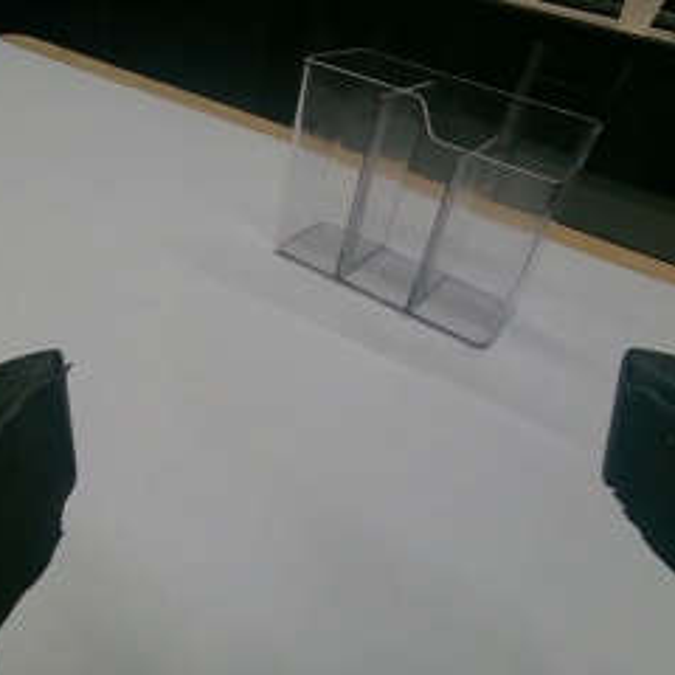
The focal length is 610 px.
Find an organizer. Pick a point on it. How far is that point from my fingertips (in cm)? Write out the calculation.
Where the fingertips would meet: at (331, 384), depth ≈ 11.2 cm
Organizer: at (434, 161), depth ≈ 26.4 cm
Forward = object depth - fingertip depth = 26.4 - 11.2 = 15.2 cm
Right of the fingertips ≈ 5.7 cm
Down from the fingertips ≈ -8.5 cm
Distance = sqrt(forward^2 + right^2 + down^2) = sqrt(15.2^2 + 5.7^2 + (-8.5)^2) = 18.3 cm
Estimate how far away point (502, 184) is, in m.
0.25
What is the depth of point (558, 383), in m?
0.28
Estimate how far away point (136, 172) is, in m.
0.39
